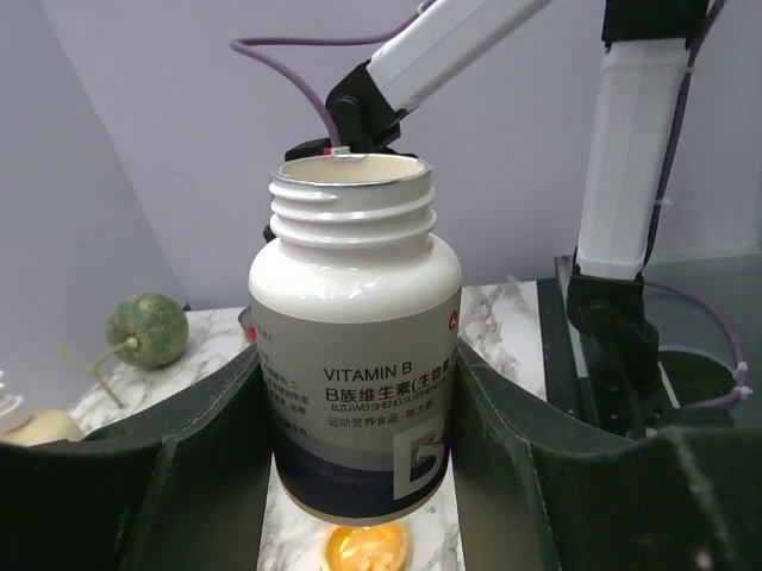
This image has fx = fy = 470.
Q: Between the small white plastic pill bottle located at (355, 284) and the cap located at (14, 411), which is at greater depth?
A: The cap.
Q: How long would the small white plastic pill bottle located at (355, 284) be if I held it up to a ruler? [cm]
A: ~9.0 cm.
Q: Can you estimate how wide the small white plastic pill bottle located at (355, 284) actually is? [cm]
A: ~4.5 cm.
